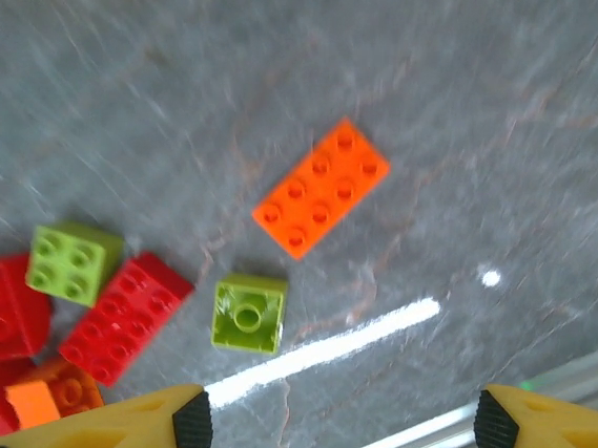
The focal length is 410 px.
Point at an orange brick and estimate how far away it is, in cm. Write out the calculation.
Position in the image: (332, 178)
Edges: (274, 237), (369, 142)
Span in pixels = √((369 − 274)² + (237 − 142)²) = 134 px
Real span ≈ 6.3 cm
Depth = focal length × real span / span in pixels = 410 × 6.3 / 134 = 19.3 cm
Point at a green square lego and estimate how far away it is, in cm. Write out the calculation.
Position in the image: (76, 257)
Edges: (62, 297), (83, 225)
Span in pixels = √((83 − 62)² + (297 − 225)²) = 75 px
Real span ≈ 3.6 cm
Depth = focal length × real span / span in pixels = 410 × 3.6 / 75 = 19.7 cm
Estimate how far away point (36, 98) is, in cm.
19.4
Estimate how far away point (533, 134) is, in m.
0.196
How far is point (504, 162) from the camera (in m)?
0.199
